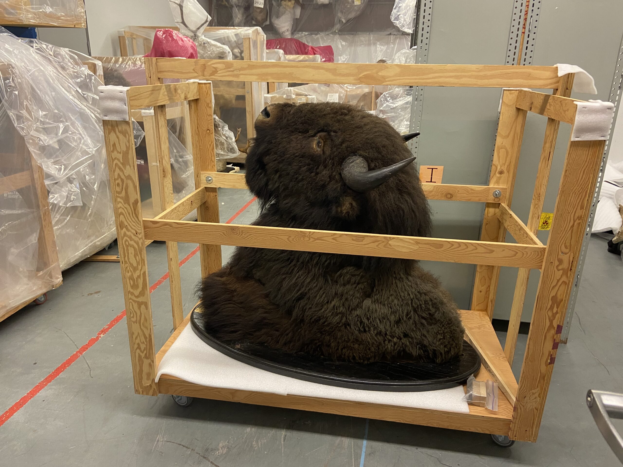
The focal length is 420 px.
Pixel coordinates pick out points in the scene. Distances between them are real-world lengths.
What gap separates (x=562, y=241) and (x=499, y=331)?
1.23 metres

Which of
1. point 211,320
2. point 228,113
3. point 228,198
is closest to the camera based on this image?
point 211,320

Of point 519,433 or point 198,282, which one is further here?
point 198,282

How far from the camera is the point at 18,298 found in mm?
2158

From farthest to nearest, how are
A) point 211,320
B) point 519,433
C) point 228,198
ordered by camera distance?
1. point 228,198
2. point 211,320
3. point 519,433

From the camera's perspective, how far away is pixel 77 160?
7.87 feet

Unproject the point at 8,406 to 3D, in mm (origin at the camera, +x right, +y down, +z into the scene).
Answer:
(-1195, 683, 1671)

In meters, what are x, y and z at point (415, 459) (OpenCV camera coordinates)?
(0.36, 0.78, 1.46)

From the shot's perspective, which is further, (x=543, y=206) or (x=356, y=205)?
(x=543, y=206)

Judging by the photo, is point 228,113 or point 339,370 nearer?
point 339,370

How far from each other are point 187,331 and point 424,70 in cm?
141

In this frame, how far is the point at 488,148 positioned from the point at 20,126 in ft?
7.53

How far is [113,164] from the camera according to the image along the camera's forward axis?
133 cm

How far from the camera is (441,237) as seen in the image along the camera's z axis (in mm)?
2246

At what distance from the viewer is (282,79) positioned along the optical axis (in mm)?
1667

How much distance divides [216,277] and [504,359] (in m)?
1.23

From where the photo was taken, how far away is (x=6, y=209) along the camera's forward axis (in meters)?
2.10

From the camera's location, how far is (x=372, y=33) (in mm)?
6406

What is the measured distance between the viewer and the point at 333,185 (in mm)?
1456

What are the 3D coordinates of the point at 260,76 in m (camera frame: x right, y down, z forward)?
(-0.20, -0.62, 1.67)

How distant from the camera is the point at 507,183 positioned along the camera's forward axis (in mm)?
1886

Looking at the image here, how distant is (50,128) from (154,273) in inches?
41.5

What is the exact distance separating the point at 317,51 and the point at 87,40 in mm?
3344
